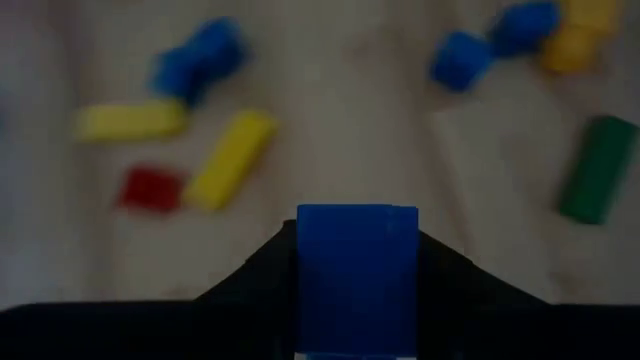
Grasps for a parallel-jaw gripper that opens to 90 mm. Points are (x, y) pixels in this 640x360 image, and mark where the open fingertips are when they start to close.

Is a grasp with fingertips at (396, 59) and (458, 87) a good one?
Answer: No

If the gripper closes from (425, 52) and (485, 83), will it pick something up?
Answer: Yes

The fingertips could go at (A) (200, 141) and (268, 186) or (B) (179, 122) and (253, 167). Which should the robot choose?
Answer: A

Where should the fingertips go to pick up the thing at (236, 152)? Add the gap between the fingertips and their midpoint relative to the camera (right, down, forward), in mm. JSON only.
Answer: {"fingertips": [[209, 144], [262, 177]], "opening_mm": 48, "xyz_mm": [-64, -16, 241]}

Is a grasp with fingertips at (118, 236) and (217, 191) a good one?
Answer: No

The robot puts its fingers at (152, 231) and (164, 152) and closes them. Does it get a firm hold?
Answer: Yes

